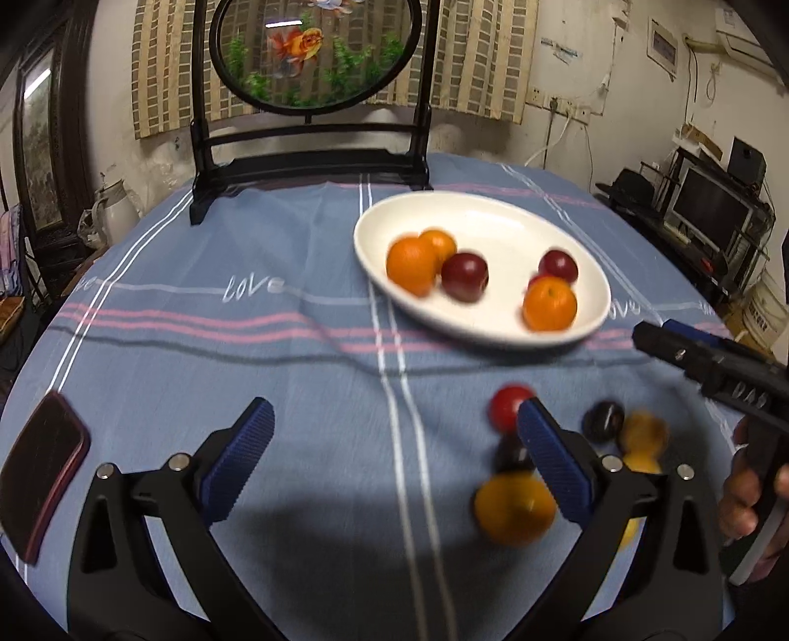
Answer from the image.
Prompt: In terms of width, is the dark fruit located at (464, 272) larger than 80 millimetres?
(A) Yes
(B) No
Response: (B)

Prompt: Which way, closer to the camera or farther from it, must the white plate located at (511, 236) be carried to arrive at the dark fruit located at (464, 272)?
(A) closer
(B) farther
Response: (A)

